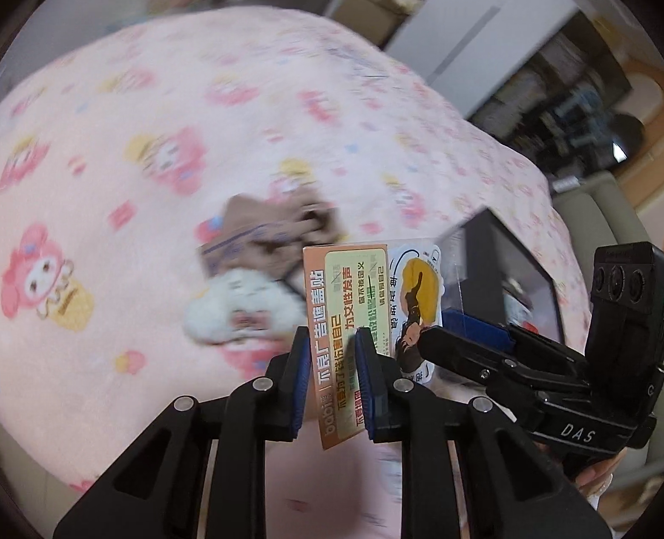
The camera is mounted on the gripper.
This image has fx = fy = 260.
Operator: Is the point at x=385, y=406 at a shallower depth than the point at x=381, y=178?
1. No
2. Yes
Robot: 2
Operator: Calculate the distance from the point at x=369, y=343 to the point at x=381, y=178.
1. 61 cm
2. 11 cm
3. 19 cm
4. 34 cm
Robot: 4
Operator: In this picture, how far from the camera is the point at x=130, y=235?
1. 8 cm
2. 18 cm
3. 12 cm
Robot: 2
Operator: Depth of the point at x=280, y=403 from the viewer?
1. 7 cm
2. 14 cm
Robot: 1
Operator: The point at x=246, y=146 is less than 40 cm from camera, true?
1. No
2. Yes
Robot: 2
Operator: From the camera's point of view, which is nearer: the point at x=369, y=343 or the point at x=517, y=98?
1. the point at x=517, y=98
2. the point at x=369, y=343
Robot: 2
